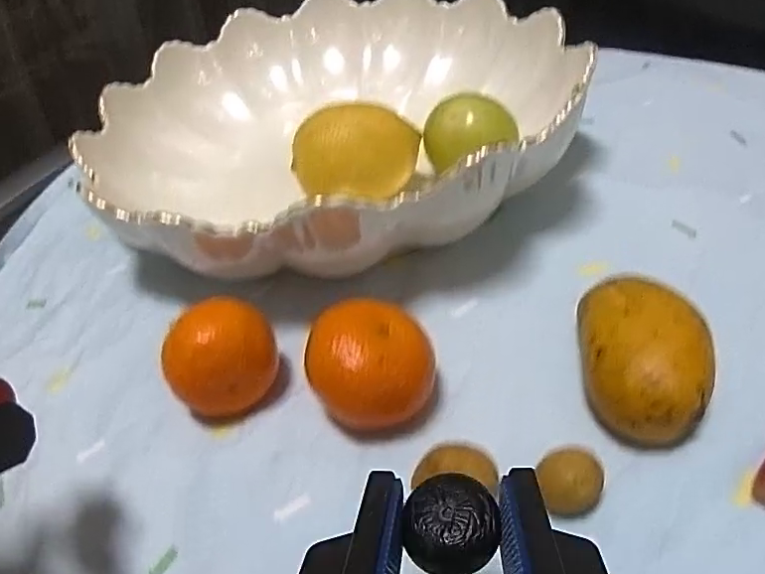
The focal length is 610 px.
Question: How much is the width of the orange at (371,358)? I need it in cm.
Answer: 4.4

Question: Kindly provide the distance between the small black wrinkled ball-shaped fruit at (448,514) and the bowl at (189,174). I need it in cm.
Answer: 29.5

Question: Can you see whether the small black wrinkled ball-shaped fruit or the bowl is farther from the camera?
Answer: bowl

